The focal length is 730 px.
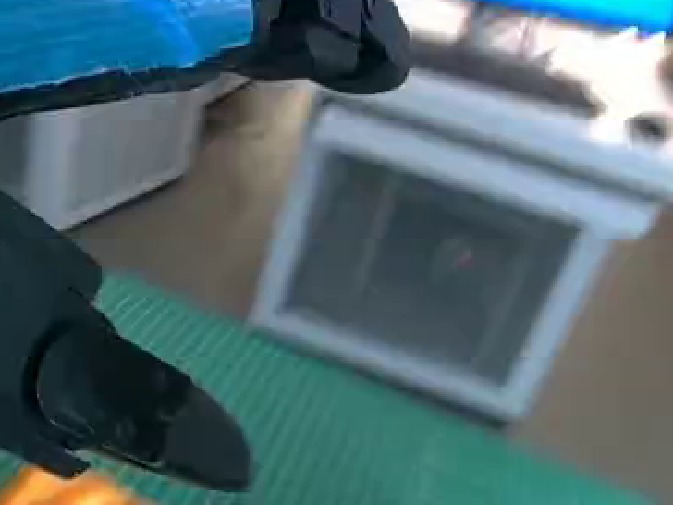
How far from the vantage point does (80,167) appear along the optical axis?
5.389 feet

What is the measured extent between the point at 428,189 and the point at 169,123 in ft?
2.914

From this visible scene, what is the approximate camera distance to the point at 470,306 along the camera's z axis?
1543mm

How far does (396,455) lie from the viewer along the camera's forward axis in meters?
0.459

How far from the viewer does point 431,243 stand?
152.2 cm

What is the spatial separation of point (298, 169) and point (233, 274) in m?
0.546

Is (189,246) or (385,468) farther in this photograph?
(189,246)

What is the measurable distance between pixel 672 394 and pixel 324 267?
99.0cm

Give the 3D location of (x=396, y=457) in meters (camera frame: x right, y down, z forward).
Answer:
(0.035, 0.123, 0.458)

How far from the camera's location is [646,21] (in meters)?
1.076

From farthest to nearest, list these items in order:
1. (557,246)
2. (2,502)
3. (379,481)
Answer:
(557,246) → (379,481) → (2,502)

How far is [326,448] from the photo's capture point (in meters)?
0.447

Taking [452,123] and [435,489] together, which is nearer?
[435,489]

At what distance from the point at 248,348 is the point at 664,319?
205.4 centimetres

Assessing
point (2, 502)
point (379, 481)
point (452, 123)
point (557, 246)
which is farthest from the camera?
point (557, 246)

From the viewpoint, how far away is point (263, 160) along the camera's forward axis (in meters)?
2.543

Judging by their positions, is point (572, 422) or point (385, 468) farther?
point (572, 422)

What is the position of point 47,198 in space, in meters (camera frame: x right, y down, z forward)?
(-0.642, -0.117, 1.552)

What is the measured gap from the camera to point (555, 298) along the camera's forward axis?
4.710ft

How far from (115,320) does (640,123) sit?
0.958m

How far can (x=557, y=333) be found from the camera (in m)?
1.467

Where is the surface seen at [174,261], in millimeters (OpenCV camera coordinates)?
(-411, 23, 1820)

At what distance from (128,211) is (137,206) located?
0.042 m
